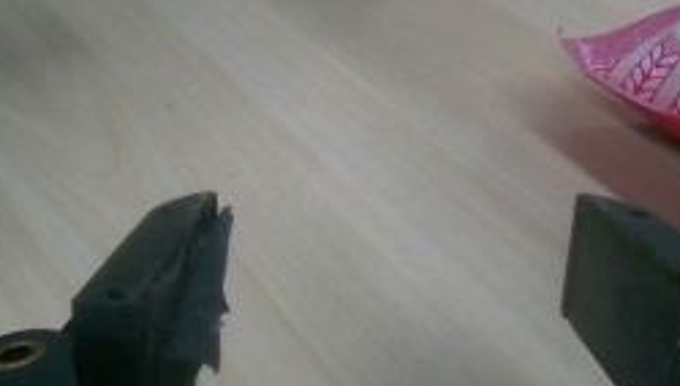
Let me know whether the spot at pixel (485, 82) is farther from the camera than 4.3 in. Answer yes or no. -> Yes
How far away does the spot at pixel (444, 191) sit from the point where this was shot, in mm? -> 159 mm
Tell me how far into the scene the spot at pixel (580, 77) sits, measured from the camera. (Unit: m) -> 0.174 m
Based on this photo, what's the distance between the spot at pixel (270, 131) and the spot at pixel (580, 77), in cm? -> 9.3 cm
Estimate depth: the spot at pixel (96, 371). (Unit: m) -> 0.067 m
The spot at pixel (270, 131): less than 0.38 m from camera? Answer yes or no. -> Yes
